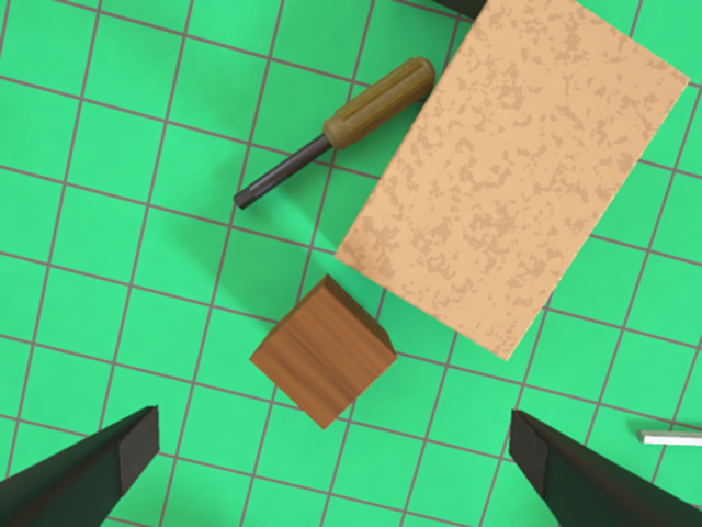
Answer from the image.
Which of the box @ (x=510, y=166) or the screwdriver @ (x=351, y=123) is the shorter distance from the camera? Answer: the box
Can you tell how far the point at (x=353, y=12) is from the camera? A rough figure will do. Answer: 0.20 meters
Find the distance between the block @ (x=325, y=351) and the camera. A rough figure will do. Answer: 0.17 meters
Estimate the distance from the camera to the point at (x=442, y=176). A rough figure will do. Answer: 0.15 meters
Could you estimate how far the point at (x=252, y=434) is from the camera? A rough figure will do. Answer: 0.22 meters
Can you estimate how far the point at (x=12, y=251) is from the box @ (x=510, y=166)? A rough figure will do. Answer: 0.24 meters
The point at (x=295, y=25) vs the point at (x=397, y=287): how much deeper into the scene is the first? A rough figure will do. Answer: 0.04 meters
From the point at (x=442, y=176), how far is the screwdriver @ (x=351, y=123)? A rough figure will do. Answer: 0.06 meters
